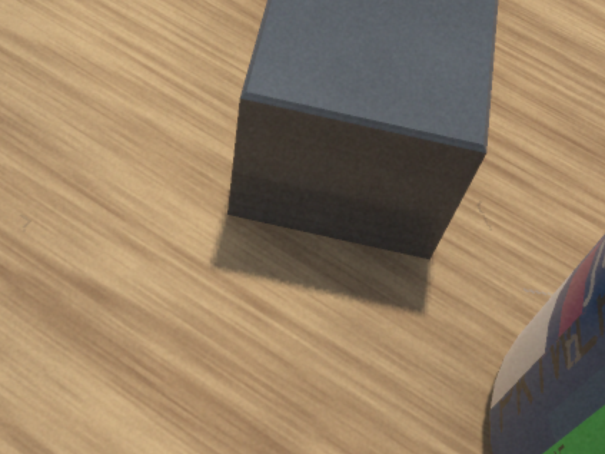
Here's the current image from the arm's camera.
1. Quick one: depth of the point at (213,377)?
[A] 29.5 centimeters
[B] 17.1 centimeters
[C] 88.3 centimeters
[D] 51.1 centimeters
[B] 17.1 centimeters
2. Depth estimate for the block at (371,80), please.
[A] 32.7 centimeters
[B] 16.3 centimeters
[B] 16.3 centimeters
3. How much is the distance from the point at (522,156) to the block at (371,80)?
[A] 70.7 centimeters
[B] 6.6 centimeters
[C] 32.1 centimeters
[D] 14.6 centimeters
[B] 6.6 centimeters
4. Depth estimate for the point at (335,113), please.
[A] 8.7 centimeters
[B] 15.8 centimeters
[C] 28.4 centimeters
[D] 4.8 centimeters
[B] 15.8 centimeters
